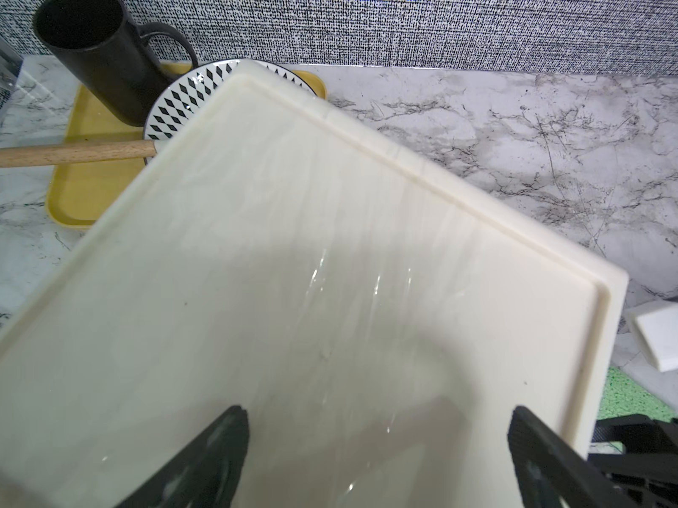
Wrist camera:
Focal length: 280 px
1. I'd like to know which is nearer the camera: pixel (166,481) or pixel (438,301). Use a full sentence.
Between pixel (438,301) and pixel (166,481), the nearer to the camera turns out to be pixel (166,481).
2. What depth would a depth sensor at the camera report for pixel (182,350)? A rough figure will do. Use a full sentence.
The camera sees pixel (182,350) at a depth of 102 mm.
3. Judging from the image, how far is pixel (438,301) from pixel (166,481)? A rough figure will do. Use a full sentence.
The vector from pixel (438,301) to pixel (166,481) has a length of 94 mm.
